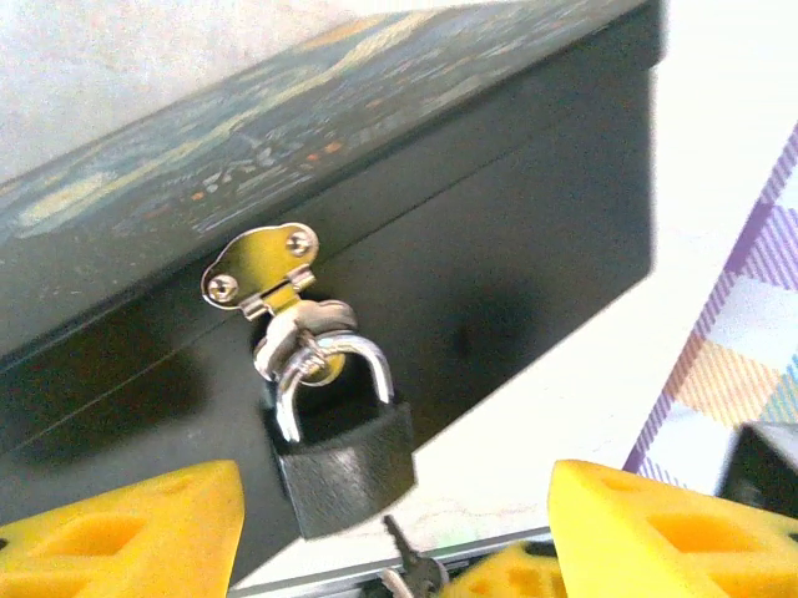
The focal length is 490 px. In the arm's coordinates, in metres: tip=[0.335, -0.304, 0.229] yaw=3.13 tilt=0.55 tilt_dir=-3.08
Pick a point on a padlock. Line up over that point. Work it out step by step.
Padlock: at (342, 479)
Going straight down, the gripper lands at: (342, 422)
Error right in the image ≈ -0.003 m
Error up in the image ≈ -0.013 m
Image right, in the arm's axes = (cos(yaw), sin(yaw)) = (cos(3.13), sin(3.13)) = (-1.000, 0.012)
Image up, in the arm's axes = (-sin(yaw), cos(yaw)) = (-0.012, -1.000)
Move = error right · image right + error up · image up = -0.003 · (-1.000, 0.012) + (-0.013) · (-0.012, -1.000) = (0.003, 0.013) m
Goal = tip + move = (0.335, -0.304) + (0.003, 0.013) = (0.338, -0.291) m
Length of the move = √(0.003² + 0.013²) = 0.013 m
Already lined up (within 0.02 m)? 0.013 < 0.02, so yes
